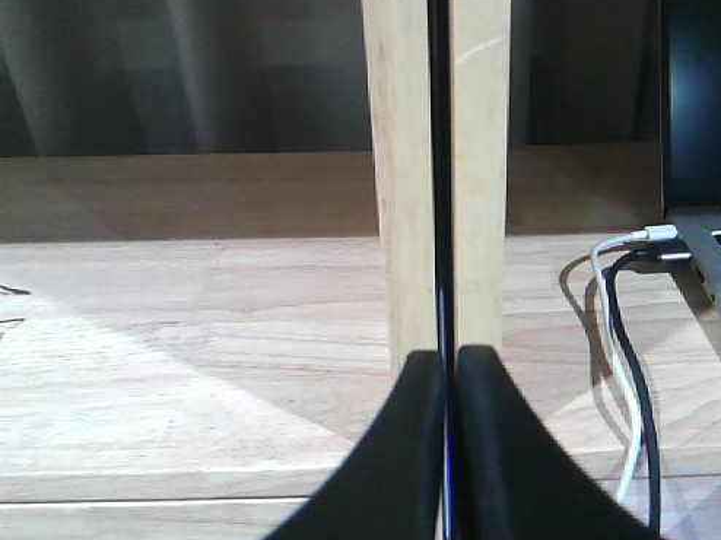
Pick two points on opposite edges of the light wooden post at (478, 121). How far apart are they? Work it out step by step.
Physical size ~ 1.4 cm
Edges: (452, 121), (506, 122)
Size in the image = sqrt((506 - 452)**2 + (122 - 121)**2) = 54 px
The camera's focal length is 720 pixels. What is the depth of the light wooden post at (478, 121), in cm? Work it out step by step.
Distance = focal length * physical size / size in the image = 720 * 1.4 / 54 = 18.7 cm
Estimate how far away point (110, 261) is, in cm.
42.7
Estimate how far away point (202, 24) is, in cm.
61.4
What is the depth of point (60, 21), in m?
0.606
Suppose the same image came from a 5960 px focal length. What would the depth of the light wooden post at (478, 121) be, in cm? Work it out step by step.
Distance = focal length * physical size / size in the image = 5960 * 1.4 / 54 = 154.5 cm
